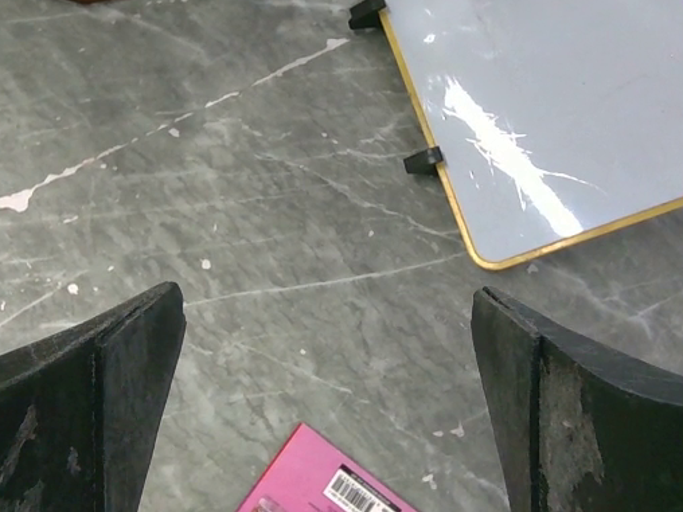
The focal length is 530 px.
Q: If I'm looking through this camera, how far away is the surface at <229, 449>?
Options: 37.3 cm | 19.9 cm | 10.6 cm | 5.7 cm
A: 37.3 cm
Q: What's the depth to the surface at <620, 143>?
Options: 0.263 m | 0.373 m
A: 0.373 m
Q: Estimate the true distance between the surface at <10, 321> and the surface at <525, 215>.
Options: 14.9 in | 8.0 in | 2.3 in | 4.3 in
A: 14.9 in
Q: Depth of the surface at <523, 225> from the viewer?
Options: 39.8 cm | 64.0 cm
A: 39.8 cm
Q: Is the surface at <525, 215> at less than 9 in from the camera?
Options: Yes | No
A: No
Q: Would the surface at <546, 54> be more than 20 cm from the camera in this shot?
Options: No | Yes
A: Yes
